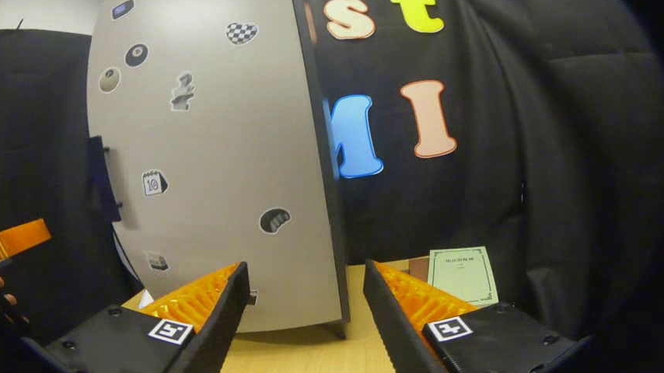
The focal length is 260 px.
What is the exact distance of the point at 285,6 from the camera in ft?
0.343

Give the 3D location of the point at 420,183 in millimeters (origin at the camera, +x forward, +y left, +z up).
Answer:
(340, -126, 2)

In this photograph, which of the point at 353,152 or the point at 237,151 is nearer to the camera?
the point at 237,151

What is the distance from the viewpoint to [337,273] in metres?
0.155

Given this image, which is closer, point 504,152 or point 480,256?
point 480,256

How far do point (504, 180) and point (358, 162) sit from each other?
0.216 meters

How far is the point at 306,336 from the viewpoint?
0.209 m

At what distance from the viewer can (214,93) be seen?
4.53 inches

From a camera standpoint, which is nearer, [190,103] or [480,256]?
[190,103]

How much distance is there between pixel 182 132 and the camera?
0.118m

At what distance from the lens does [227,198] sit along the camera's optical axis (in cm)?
13.3

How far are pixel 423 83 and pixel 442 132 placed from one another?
0.083 m

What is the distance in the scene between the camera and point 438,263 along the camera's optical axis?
0.763 ft

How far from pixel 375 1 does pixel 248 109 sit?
346mm

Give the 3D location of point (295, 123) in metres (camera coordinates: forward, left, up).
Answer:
(0.126, 0.019, 0.038)

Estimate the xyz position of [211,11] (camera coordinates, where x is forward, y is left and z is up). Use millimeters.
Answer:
(99, 69, 117)

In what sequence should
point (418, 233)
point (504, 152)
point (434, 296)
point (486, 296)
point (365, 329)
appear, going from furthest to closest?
point (418, 233)
point (504, 152)
point (365, 329)
point (486, 296)
point (434, 296)

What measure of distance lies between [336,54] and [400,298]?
329 millimetres

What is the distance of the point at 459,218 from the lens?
347mm

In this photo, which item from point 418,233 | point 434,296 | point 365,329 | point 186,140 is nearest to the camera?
point 434,296

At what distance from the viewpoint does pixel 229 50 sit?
109mm

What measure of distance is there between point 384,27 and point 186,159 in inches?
13.57

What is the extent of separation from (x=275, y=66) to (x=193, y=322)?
0.478ft
